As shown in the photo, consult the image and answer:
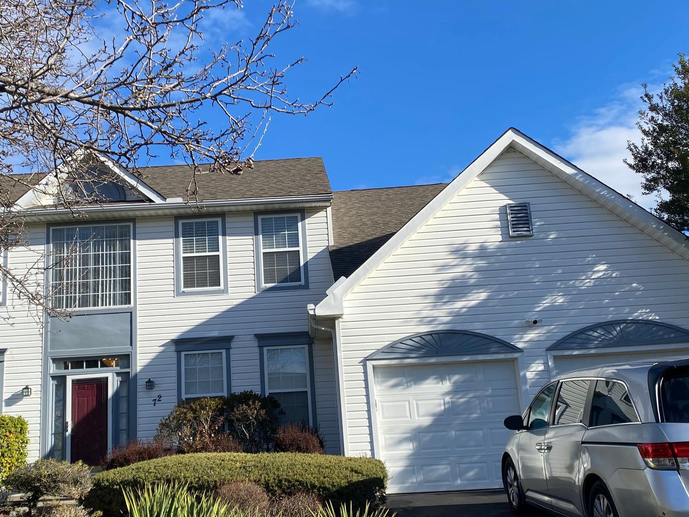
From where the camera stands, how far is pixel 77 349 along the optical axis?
14704 millimetres

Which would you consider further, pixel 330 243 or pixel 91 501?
pixel 330 243

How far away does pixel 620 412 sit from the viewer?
6185 mm

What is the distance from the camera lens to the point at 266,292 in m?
15.2

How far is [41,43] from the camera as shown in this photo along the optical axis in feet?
19.7

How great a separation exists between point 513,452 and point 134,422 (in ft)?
28.1

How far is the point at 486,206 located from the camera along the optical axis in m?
13.0

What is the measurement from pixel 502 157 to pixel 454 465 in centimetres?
559

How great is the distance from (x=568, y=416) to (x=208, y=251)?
9893mm

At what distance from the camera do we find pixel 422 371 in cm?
1219

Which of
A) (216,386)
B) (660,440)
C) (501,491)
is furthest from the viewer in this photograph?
(216,386)

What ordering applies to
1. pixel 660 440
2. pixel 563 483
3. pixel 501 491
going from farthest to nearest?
pixel 501 491 → pixel 563 483 → pixel 660 440

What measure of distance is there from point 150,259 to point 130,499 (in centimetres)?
902

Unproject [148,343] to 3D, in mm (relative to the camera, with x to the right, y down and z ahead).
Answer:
(-4229, 1842, 14751)

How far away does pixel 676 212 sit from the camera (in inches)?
529

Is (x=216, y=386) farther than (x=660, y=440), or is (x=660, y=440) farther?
(x=216, y=386)

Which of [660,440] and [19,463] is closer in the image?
[660,440]

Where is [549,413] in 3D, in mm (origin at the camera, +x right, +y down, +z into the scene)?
(2255, 1727, 7933)

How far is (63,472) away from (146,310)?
7188mm

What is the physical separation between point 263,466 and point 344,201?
35.3 feet

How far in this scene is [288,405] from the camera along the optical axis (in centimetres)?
1457

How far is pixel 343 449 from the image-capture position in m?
11.7

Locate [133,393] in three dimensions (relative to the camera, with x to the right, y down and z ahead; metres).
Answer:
(-4.49, 2.88, 14.45)
